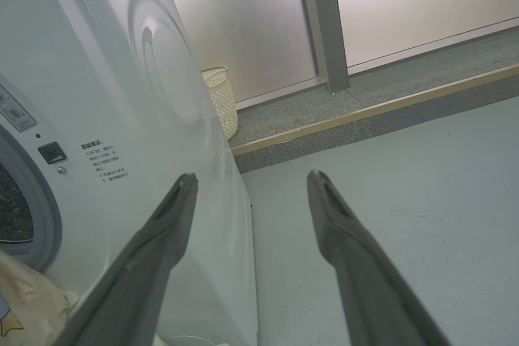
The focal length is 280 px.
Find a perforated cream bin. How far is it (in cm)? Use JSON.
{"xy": [214, 74], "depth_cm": 94.1}
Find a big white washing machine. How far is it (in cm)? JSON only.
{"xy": [40, 51], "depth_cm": 24.2}
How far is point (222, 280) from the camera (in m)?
0.419
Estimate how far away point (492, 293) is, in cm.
47.9
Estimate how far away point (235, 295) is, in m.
0.460
